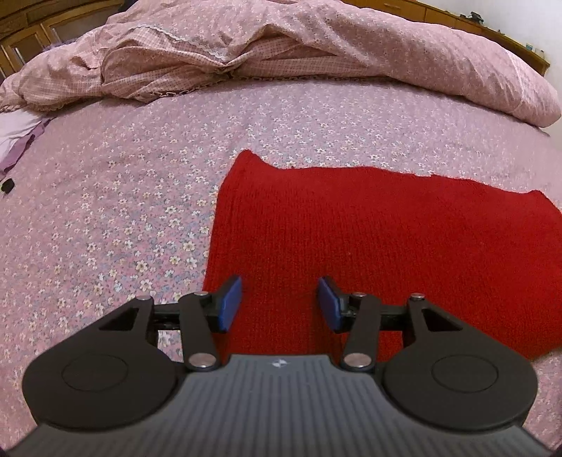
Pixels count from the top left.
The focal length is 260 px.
> Need depth of the flowered pink bedsheet at pixel (x=123, y=210) from the camera. Measure in cm.
25.0 centimetres
> Can you tell how far point (x=220, y=51) is from the camera (cm)?
43.0 centimetres
> The rumpled pink quilt at pixel (x=281, y=52) from the flowered pink bedsheet at pixel (x=123, y=210), distance (cm)?
39.8 centimetres
> Not the pixel distance, the real one: how far is the red knitted garment at pixel (x=386, y=239) from point (x=173, y=50) (cm)?
48.2 centimetres
> Find the difference in distance from the camera, the rumpled pink quilt at pixel (x=281, y=52) versus the red knitted garment at pixel (x=386, y=239). Measure in cm.
24.7 centimetres
> Can you tell how much farther the camera is from point (x=478, y=108) than from point (x=151, y=254) (cm)?
26.5 centimetres
> Estimate the distance between the camera and point (x=363, y=149). Measure in cm.
33.3 centimetres
> Could you estimate how far point (x=173, y=50) is from the camera (cm)?
39.0 centimetres
